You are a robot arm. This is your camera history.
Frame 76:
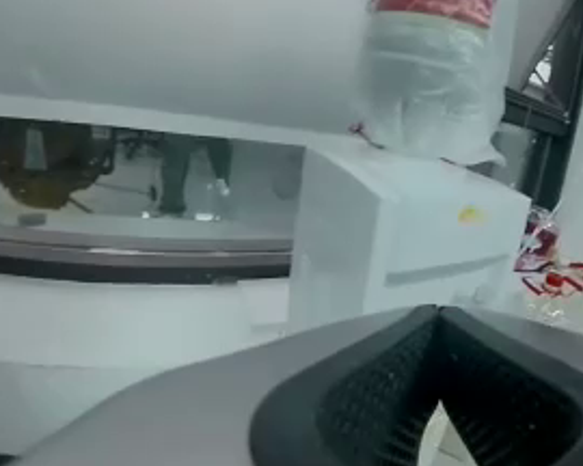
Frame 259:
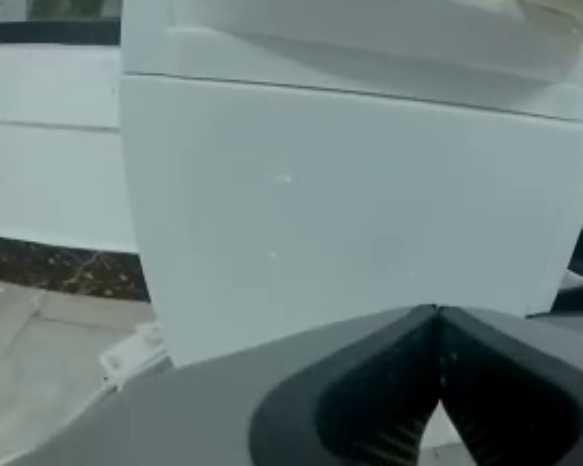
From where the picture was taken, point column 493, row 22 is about 0.10 metres away.
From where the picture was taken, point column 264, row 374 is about 0.09 metres away.
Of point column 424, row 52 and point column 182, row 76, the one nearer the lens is point column 424, row 52.
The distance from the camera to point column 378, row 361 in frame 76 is 0.09 metres.
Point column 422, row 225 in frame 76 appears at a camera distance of 0.37 metres.
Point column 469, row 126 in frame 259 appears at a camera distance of 0.15 metres.
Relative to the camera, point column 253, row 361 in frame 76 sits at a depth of 0.09 metres.
